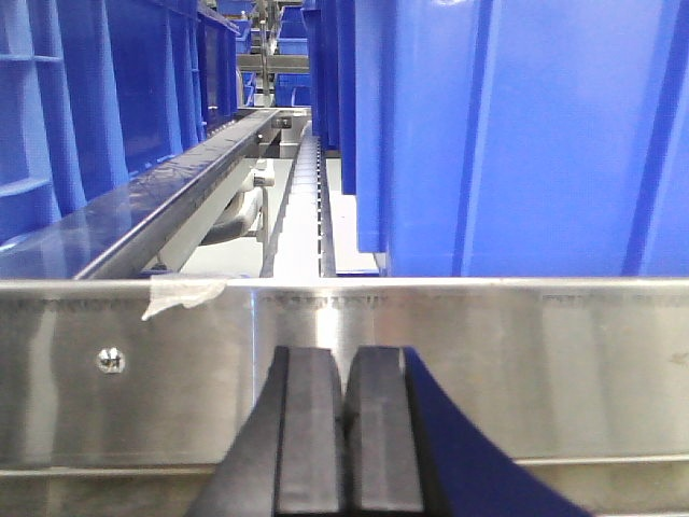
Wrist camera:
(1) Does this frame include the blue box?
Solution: Yep.
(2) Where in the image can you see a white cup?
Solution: There isn't a white cup in this view.
